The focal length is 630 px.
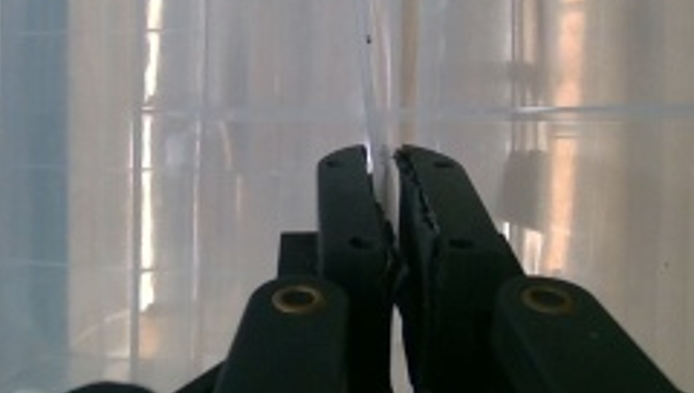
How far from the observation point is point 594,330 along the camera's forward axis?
0.070 metres

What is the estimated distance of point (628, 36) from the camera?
0.254 meters

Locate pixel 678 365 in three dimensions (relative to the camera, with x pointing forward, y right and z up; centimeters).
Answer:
(26.0, 13.2, -6.7)

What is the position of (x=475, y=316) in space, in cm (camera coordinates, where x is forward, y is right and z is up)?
(8.3, 1.6, -1.5)

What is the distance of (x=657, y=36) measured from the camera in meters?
0.251

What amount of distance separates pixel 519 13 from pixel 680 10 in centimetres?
6.1

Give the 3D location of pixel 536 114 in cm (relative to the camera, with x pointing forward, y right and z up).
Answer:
(27.1, 8.1, 3.6)

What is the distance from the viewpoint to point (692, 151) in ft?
0.824

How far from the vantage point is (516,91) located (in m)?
0.273

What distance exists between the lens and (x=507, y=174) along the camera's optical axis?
0.278 meters

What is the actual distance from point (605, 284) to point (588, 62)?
3.64 inches

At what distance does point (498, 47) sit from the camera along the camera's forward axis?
0.275 metres

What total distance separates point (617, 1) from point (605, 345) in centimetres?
22.5

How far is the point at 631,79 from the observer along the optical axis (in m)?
0.256

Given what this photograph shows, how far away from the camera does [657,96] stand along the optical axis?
253 mm
